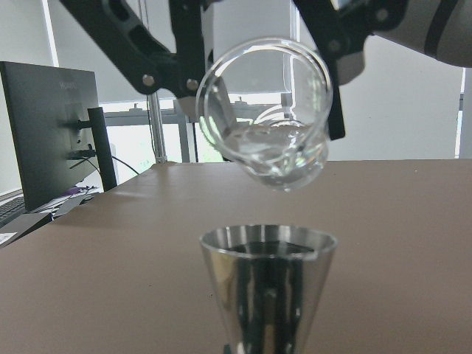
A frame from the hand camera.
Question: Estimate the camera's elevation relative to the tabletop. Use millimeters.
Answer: approximately 268 mm

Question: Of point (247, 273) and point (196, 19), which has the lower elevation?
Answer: point (247, 273)

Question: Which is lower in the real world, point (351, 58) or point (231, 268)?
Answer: point (231, 268)

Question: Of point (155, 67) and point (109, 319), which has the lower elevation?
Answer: point (109, 319)

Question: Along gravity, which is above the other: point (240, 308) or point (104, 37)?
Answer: point (104, 37)

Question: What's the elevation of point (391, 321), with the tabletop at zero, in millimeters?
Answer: approximately 0 mm

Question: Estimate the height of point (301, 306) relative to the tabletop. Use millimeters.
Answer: approximately 154 mm

